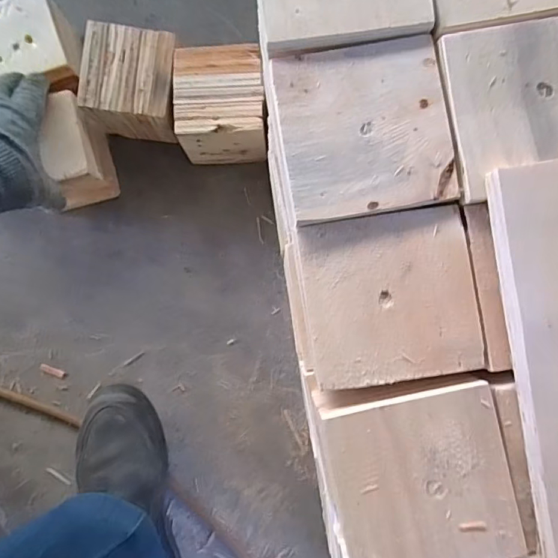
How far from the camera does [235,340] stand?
0.540 meters

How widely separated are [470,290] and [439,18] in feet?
0.487

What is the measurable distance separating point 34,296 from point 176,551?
1.148 ft

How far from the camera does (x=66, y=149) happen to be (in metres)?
0.457

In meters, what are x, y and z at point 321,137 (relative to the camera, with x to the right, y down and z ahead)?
(0.023, -0.076, 0.240)

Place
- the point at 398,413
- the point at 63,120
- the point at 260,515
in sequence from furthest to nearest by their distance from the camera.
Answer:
1. the point at 260,515
2. the point at 63,120
3. the point at 398,413

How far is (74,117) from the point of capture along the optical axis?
462 mm

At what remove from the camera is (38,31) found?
0.471 meters

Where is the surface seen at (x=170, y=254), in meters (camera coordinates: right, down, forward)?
(-0.132, -0.029, 0.544)

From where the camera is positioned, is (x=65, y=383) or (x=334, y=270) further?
(x=65, y=383)

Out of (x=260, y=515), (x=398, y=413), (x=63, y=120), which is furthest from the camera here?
(x=260, y=515)

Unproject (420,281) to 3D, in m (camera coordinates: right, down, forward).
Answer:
(0.077, 0.001, 0.244)

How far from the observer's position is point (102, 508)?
1.448ft

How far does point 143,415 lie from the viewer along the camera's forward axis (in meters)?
0.492

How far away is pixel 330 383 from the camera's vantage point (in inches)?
9.56

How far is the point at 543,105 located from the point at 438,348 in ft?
0.465

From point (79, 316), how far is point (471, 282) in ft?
1.514

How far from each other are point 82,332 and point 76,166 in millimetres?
203

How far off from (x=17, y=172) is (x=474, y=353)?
1.203 ft

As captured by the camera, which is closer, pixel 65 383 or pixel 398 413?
pixel 398 413

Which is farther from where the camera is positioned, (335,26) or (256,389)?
(256,389)

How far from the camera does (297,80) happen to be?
0.242m

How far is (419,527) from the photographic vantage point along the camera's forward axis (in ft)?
0.769
